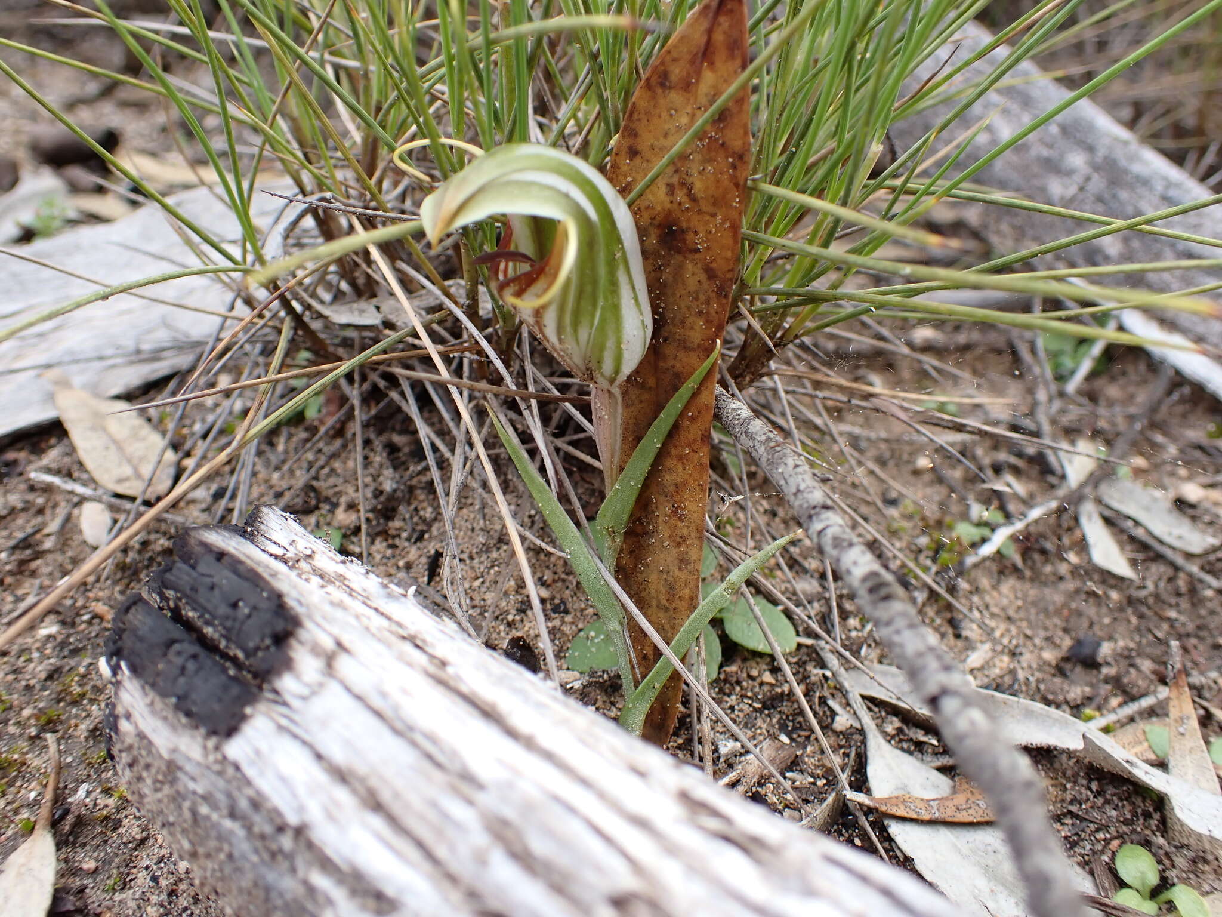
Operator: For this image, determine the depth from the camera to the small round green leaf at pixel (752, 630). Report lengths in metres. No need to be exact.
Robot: 0.15 m.
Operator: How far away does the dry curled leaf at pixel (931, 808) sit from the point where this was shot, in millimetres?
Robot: It's 140 mm away.
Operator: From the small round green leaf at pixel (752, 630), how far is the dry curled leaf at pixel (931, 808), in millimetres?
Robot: 35 mm
